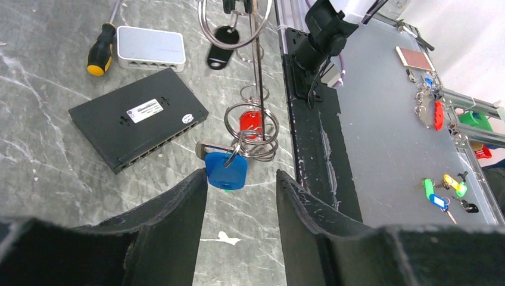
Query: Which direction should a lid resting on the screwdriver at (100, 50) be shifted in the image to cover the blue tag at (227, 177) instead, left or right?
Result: Right.
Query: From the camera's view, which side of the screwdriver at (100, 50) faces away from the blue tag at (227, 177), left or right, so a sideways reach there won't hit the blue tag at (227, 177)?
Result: Left.
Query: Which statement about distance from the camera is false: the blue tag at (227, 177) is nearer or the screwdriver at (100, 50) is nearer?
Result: The screwdriver is nearer.
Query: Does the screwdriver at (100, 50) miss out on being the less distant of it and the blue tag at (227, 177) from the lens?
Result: Yes.
